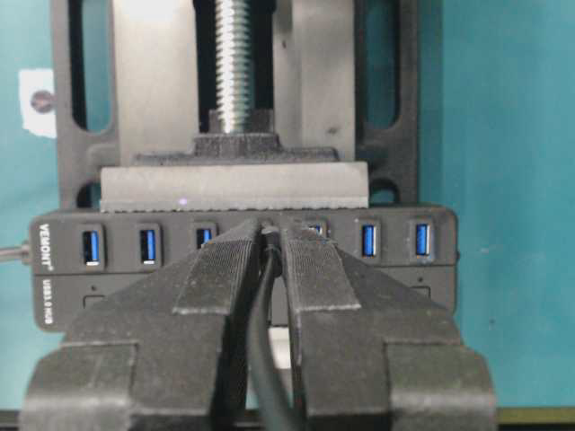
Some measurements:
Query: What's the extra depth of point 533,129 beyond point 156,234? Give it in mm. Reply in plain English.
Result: Around 59 mm, I think.
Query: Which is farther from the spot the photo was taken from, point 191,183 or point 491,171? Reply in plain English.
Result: It would be point 491,171.
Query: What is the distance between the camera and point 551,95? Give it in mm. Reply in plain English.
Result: Around 274 mm.
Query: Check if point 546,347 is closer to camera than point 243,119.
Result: no
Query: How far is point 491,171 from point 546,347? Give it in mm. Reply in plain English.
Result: About 92 mm.
